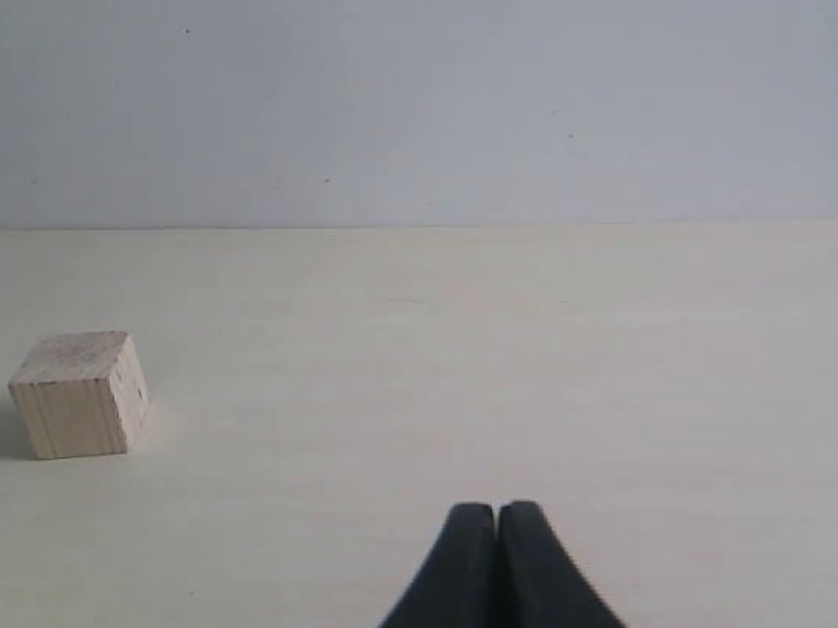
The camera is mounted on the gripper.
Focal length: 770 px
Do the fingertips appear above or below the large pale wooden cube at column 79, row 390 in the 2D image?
In the 2D image, the fingertips are below the large pale wooden cube at column 79, row 390.
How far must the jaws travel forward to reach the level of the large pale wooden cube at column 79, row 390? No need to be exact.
The large pale wooden cube at column 79, row 390: 27 centimetres.
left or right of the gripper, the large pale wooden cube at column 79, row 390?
The answer is left.
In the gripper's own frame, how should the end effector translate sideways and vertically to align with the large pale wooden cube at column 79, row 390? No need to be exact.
Move the gripper 21 centimetres to the left and 9 centimetres down.
